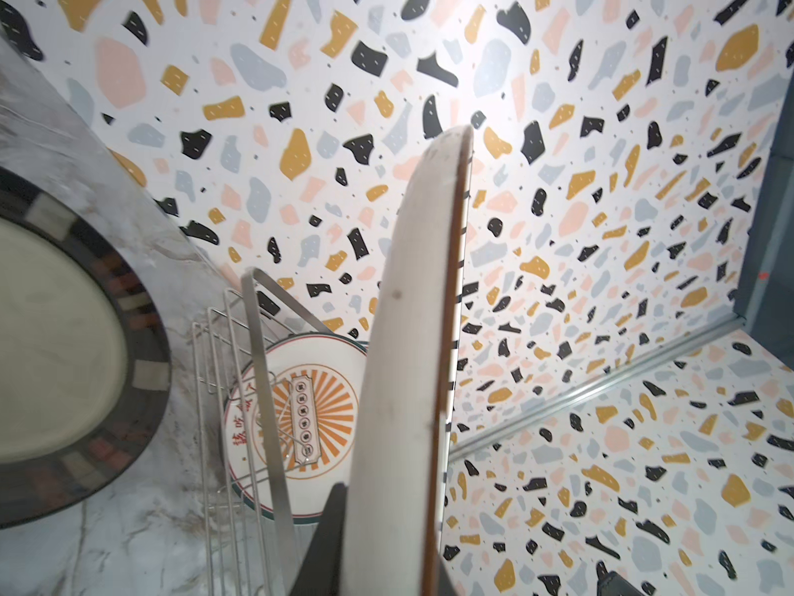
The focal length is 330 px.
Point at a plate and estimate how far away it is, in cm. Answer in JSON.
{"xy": [35, 348], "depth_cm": 23.0}
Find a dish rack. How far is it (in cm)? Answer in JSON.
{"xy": [243, 537], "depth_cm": 32.1}
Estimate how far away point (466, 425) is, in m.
0.926
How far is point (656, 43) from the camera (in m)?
0.471
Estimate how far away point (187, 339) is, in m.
0.376
